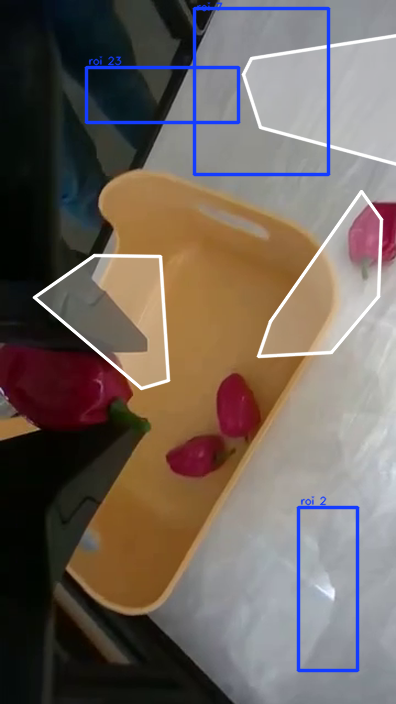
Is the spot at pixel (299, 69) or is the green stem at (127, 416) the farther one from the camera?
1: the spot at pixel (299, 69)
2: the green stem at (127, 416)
1
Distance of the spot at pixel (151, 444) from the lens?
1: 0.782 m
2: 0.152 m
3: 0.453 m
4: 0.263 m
4
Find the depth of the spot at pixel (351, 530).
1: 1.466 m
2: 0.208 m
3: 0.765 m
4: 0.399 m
2
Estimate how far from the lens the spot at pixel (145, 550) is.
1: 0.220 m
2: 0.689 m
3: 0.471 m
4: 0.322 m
1
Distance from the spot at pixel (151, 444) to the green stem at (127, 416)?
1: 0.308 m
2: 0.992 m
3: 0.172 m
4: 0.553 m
3
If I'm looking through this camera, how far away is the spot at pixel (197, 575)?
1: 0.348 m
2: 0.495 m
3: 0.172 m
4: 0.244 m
4
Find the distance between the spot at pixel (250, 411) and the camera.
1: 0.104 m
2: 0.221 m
2
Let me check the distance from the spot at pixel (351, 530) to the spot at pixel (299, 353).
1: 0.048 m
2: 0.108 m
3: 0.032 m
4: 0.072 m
2
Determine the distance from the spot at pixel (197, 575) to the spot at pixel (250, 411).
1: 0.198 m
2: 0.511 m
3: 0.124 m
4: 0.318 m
3
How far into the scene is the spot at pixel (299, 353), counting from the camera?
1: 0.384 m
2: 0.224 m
2
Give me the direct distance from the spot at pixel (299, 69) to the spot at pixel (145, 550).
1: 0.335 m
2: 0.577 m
1
